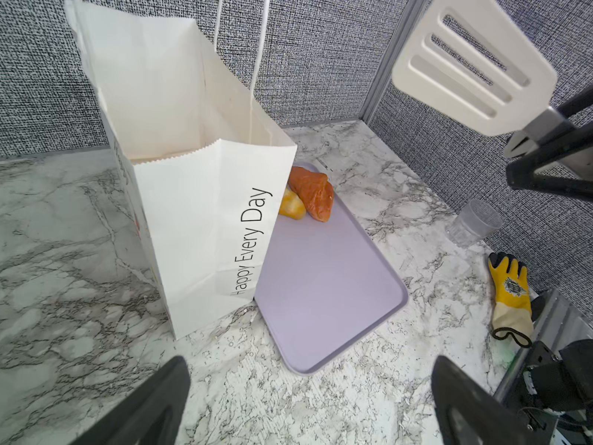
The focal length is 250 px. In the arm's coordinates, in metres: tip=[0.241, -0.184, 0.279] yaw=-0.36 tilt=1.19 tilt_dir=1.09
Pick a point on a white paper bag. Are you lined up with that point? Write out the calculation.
White paper bag: pixel (191, 215)
Where the gripper would land, going straight down: (240, 428)
Gap right in the picture ≈ -0.072 m
Gap up in the picture ≈ 0.104 m
Picture right, in the arm's axes = (cos(yaw), sin(yaw)) = (cos(-0.36), sin(-0.36)) = (0.936, -0.352)
Picture up, in the arm's axes = (-sin(yaw), cos(yaw)) = (0.352, 0.936)
Move = gap right × picture right + gap up × picture up = -0.072 × (0.936, -0.352) + 0.104 × (0.352, 0.936) = (-0.031, 0.123) m
Target = tip + move = (0.241, -0.184) + (-0.031, 0.123) = (0.210, -0.061) m
Distance to move = √((-0.031)² + 0.123²) = 0.127 m
Lined up (within 0.02 m)? 0.127 ≥ 0.02, so no
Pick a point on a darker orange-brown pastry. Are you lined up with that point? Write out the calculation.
Darker orange-brown pastry: pixel (312, 193)
Where the gripper would land, going straight down: (240, 428)
Gap right in the picture ≈ 0.083 m
Gap up in the picture ≈ 0.357 m
Picture right, in the arm's axes = (cos(yaw), sin(yaw)) = (cos(-0.36), sin(-0.36)) = (0.936, -0.352)
Picture up, in the arm's axes = (-sin(yaw), cos(yaw)) = (0.352, 0.936)
Move = gap right × picture right + gap up × picture up = 0.083 × (0.936, -0.352) + 0.357 × (0.352, 0.936) = (0.203, 0.305) m
Target = tip + move = (0.241, -0.184) + (0.203, 0.305) = (0.444, 0.121) m
Distance to move = √(0.203² + 0.305²) = 0.366 m
Lined up (within 0.02 m)? 0.366 ≥ 0.02, so no
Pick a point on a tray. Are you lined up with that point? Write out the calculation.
Tray: pixel (318, 284)
Where the gripper would land, going straight down: (240, 428)
Gap right in the picture ≈ 0.102 m
Gap up in the picture ≈ 0.188 m
Picture right, in the arm's axes = (cos(yaw), sin(yaw)) = (cos(-0.36), sin(-0.36)) = (0.936, -0.352)
Picture up, in the arm's axes = (-sin(yaw), cos(yaw)) = (0.352, 0.936)
Move = gap right × picture right + gap up × picture up = 0.102 × (0.936, -0.352) + 0.188 × (0.352, 0.936) = (0.162, 0.140) m
Target = tip + move = (0.241, -0.184) + (0.162, 0.140) = (0.403, -0.044) m
Distance to move = √(0.162² + 0.140²) = 0.214 m
Lined up (within 0.02 m)? 0.214 ≥ 0.02, so no
